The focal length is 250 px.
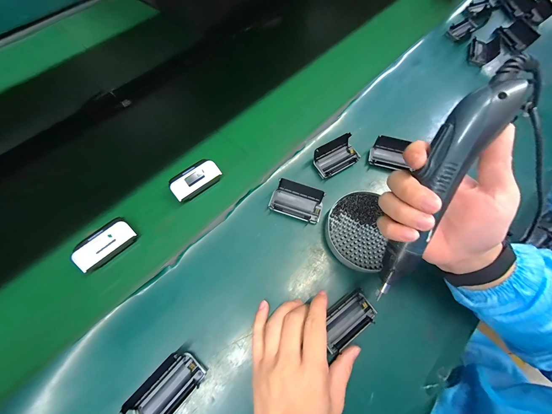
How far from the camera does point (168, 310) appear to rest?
321mm

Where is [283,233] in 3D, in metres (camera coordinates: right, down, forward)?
(0.012, 0.039, 0.370)

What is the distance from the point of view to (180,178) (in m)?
0.371

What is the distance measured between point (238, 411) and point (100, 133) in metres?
0.791

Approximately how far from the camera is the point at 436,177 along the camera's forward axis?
220 mm

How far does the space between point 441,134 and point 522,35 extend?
0.579 m

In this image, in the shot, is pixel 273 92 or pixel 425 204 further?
pixel 273 92

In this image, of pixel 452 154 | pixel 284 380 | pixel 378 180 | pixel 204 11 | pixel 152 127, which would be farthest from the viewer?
pixel 152 127

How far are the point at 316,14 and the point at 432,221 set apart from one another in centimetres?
82.4

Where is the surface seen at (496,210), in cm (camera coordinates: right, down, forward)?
(19.4, 0.3, 22.0)

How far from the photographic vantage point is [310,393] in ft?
0.742

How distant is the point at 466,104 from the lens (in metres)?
0.207

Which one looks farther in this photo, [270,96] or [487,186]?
[270,96]

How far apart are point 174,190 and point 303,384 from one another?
289 mm

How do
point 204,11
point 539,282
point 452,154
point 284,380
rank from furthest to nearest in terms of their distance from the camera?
point 204,11 > point 539,282 > point 284,380 > point 452,154

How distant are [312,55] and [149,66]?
51.3 cm

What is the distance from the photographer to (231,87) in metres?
0.837

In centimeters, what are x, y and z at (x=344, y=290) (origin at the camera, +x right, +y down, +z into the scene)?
(9.2, 11.2, 33.5)

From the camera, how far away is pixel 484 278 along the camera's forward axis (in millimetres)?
265

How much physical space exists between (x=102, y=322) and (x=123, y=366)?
0.056m

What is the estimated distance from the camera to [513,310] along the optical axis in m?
0.269

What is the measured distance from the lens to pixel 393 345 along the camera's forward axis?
12.48 inches

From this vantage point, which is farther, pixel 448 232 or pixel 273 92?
pixel 273 92
